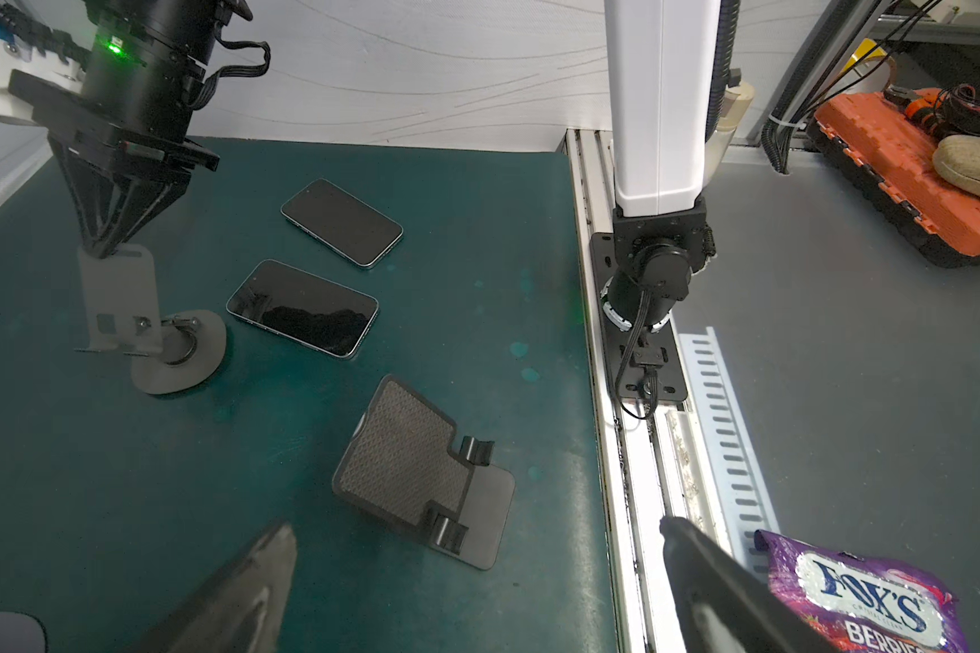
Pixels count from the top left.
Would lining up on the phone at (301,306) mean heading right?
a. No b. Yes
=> a.
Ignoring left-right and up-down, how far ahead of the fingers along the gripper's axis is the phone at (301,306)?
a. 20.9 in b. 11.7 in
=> b.
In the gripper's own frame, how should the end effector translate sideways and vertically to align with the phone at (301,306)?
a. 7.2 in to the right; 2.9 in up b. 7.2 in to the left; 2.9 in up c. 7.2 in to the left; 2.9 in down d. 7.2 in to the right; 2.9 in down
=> c.
